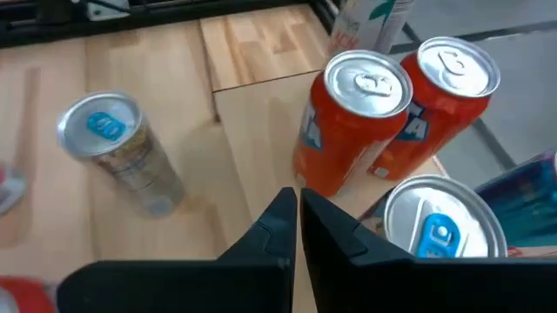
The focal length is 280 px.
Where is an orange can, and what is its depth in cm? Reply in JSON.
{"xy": [354, 117], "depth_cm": 16.2}
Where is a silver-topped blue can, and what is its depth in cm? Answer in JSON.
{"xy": [519, 194], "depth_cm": 15.4}
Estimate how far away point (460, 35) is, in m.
1.793
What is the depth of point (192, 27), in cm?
42.8
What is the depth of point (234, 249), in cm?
6.2
